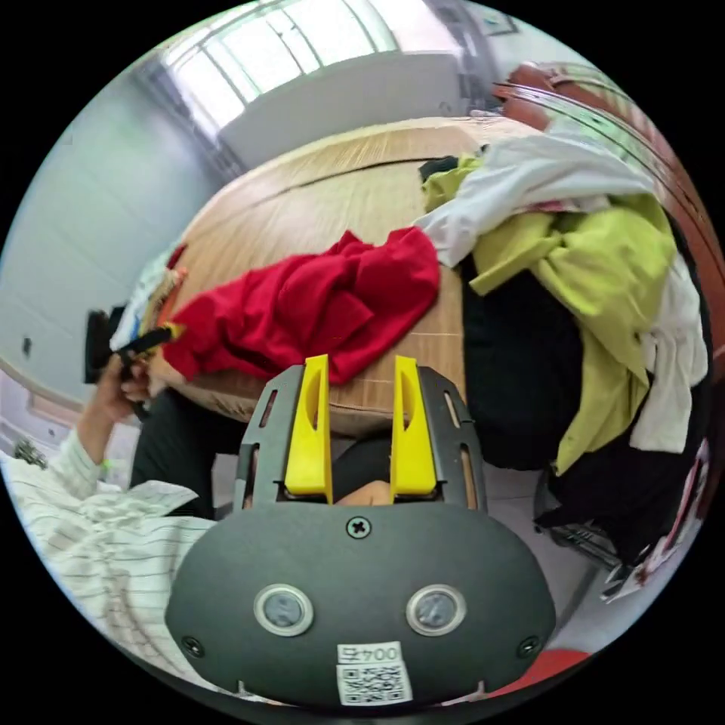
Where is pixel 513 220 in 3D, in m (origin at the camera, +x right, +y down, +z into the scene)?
(0.188, -0.191, 0.189)

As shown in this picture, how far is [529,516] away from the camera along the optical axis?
0.521 meters

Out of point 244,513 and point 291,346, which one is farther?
point 291,346

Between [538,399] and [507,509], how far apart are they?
67.8 cm

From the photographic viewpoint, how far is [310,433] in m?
0.074

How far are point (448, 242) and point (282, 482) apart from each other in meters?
0.357

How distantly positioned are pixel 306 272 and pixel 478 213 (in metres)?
0.246

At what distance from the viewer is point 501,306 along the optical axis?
238mm

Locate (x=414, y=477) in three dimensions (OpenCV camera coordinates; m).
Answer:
(0.016, 0.035, 0.062)

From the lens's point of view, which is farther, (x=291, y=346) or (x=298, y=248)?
(x=298, y=248)

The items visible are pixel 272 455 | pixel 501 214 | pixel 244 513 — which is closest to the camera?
pixel 244 513

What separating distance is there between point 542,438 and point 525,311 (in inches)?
6.10

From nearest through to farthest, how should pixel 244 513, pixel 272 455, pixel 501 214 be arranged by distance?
1. pixel 244 513
2. pixel 272 455
3. pixel 501 214

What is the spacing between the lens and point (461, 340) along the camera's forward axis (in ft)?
0.849

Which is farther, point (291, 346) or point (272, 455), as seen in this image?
point (291, 346)

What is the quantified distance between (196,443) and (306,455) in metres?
0.514

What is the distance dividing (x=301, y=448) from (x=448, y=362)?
22.6 cm

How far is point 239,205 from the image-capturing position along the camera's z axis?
0.743 metres

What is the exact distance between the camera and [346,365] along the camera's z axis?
0.272 m

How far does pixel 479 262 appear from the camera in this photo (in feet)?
0.846

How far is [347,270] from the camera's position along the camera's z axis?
0.869ft

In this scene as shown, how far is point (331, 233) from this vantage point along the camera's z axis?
0.408m

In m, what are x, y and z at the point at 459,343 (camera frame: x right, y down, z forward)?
(0.122, -0.035, 0.258)
